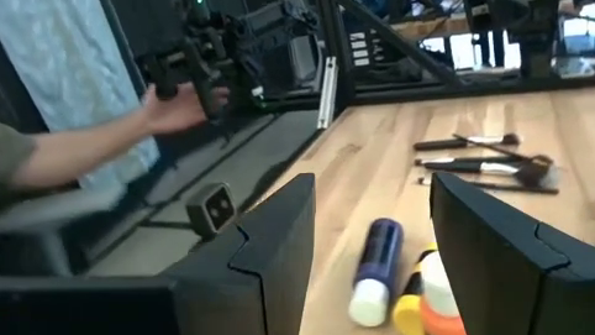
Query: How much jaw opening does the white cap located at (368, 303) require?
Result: 2.6 cm
